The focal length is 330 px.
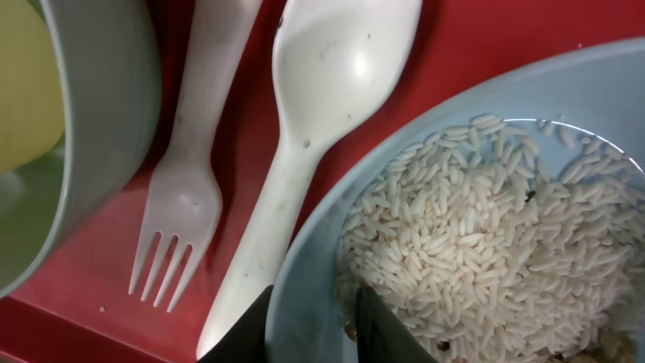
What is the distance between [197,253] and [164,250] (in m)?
0.013

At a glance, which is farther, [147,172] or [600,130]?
[147,172]

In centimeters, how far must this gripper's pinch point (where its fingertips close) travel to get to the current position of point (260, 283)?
2.4

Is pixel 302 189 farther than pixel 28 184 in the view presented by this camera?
No

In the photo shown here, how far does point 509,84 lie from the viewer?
76 millimetres

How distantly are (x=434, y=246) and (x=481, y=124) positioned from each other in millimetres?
35

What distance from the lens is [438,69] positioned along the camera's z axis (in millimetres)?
88

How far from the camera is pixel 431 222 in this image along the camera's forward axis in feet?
0.294

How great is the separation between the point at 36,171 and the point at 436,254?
0.137 m

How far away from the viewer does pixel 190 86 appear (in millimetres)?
93

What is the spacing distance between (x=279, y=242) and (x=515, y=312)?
0.235 feet

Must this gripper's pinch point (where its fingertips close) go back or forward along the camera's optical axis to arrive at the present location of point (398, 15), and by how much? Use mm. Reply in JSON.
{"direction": "back", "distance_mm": 19}

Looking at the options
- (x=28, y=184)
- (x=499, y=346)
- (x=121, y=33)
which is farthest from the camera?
(x=28, y=184)

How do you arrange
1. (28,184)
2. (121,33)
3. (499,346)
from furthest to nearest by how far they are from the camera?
(28,184), (499,346), (121,33)

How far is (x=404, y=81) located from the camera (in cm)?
9.0

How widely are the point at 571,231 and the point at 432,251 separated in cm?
3.7

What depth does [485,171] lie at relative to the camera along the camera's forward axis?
0.086m

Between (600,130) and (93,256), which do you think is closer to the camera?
(600,130)

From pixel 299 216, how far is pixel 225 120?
3.8 cm

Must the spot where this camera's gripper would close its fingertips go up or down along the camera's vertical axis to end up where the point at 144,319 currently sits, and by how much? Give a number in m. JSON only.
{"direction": "down", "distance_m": 0.023}

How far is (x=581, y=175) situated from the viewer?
0.083 m

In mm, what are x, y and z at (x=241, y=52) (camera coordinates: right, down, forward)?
(-21, -35, 89)

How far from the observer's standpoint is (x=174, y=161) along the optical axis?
10.2cm

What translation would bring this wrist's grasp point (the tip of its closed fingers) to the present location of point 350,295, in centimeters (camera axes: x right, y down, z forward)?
(0.9, -0.1, 0.1)

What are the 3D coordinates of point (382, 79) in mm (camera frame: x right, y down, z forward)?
(16, -26, 83)

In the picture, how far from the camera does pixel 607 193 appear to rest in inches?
3.29

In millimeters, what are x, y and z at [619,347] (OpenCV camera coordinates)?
(84, 47, 91)
